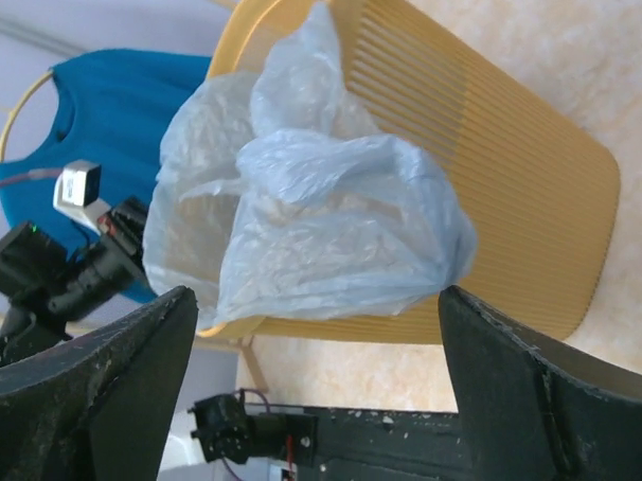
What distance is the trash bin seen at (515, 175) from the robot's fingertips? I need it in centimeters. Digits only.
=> 20.4
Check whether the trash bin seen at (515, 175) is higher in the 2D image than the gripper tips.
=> yes
